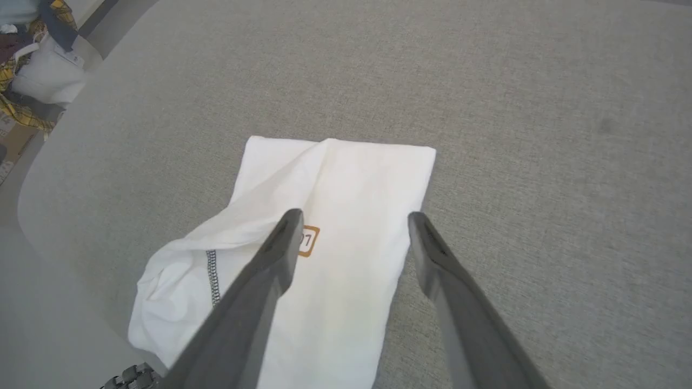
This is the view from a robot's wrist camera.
more remote of the spot at pixel (616,374) and the spot at pixel (404,87):
the spot at pixel (404,87)
the spot at pixel (417,22) depth estimate:
26.3 centimeters
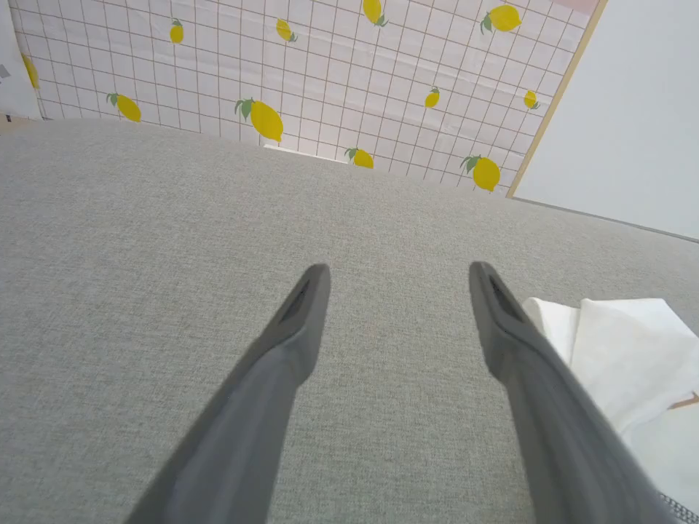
more remote of the spot at pixel (462,458) and the spot at pixel (317,203):
the spot at pixel (317,203)
the spot at pixel (25,342) depth estimate:
20.3 centimeters
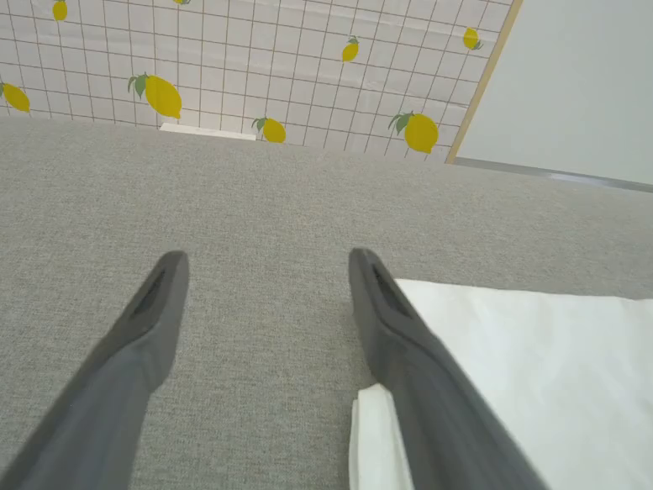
more remote of the spot at pixel (54,29) and the spot at pixel (630,216):
the spot at pixel (54,29)
the spot at pixel (142,309) depth estimate:
8.7 centimeters
